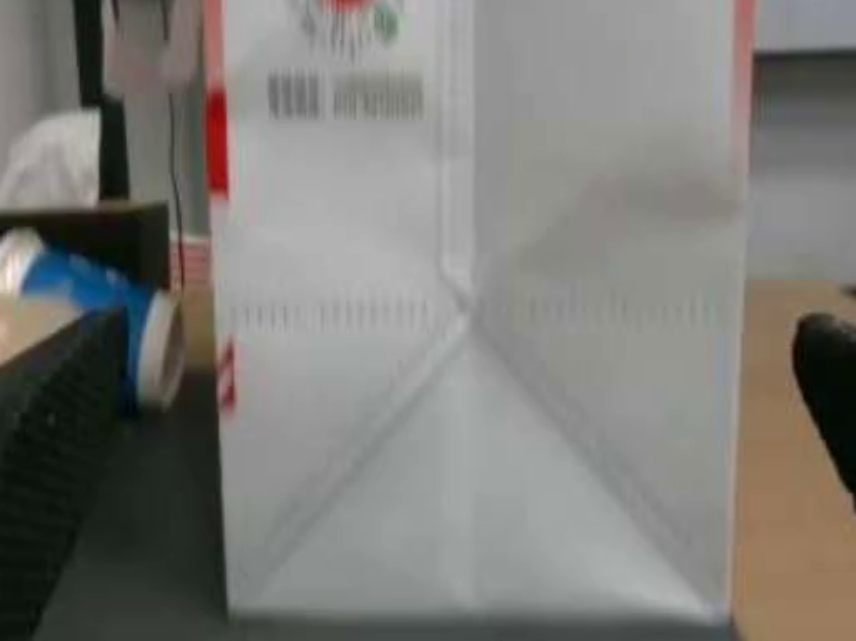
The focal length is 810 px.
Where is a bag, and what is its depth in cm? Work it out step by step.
Pixel: (470, 195)
Edge pixels: (228, 157), (746, 157)
Size in the image = 746 - 228 = 518 px
True size ~ 18.0 cm
Depth = focal length * true size / size in the image = 810 * 18.0 / 518 = 28.1 cm
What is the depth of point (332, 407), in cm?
30.5
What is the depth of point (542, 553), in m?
0.307
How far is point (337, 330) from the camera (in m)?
0.302
